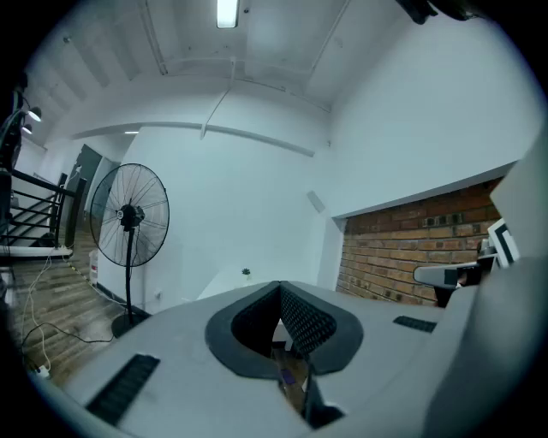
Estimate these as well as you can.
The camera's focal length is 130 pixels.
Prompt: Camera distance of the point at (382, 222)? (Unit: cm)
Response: 73 centimeters

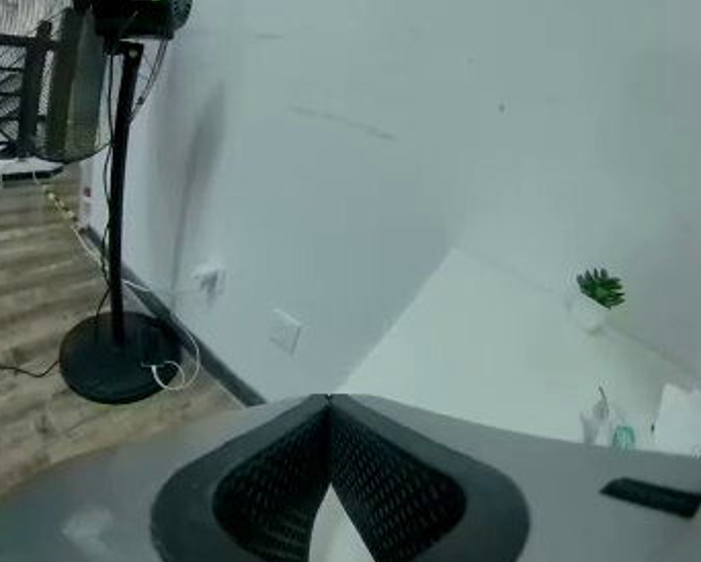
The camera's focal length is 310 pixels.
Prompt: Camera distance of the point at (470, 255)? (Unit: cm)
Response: 52 centimeters

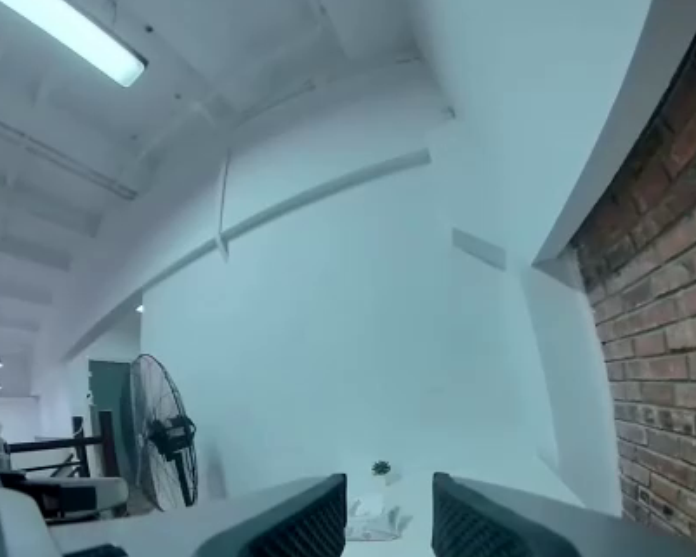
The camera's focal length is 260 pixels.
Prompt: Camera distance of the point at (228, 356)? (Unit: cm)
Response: 130 centimeters

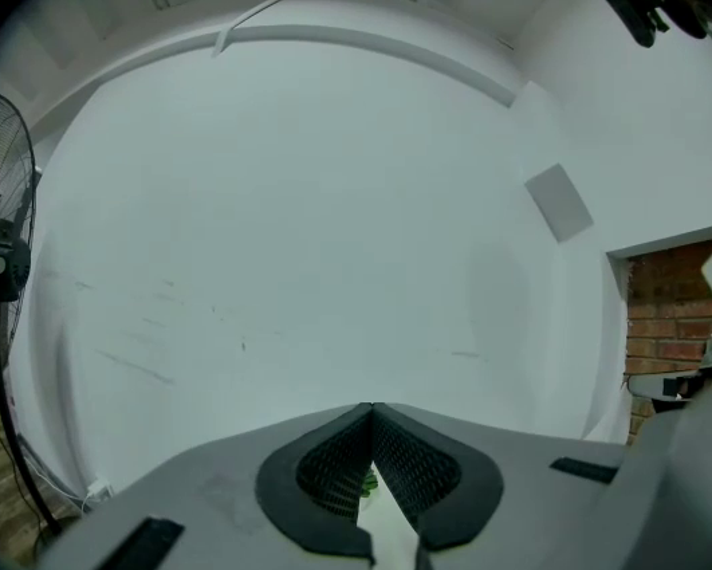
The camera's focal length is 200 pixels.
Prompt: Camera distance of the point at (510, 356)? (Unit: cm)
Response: 41 centimeters

